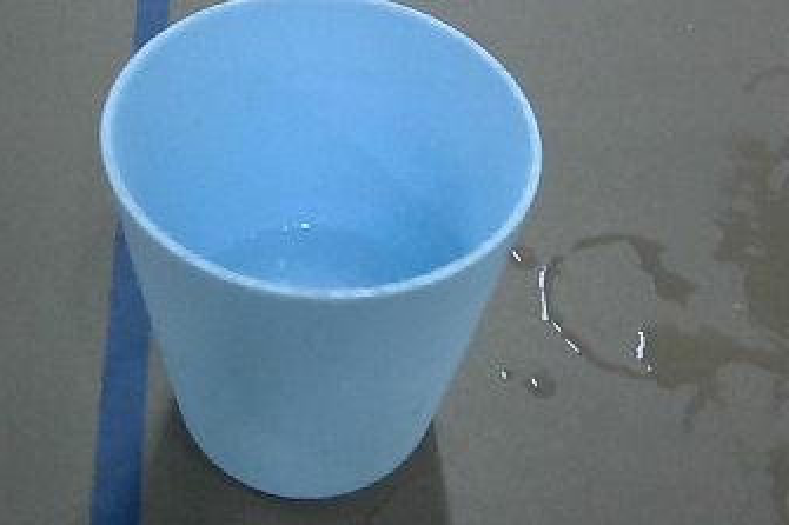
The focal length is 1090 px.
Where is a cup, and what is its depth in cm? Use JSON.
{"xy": [321, 158], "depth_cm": 24.0}
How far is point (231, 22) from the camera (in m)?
0.212
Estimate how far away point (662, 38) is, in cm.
35.4
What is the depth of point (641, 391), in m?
0.255
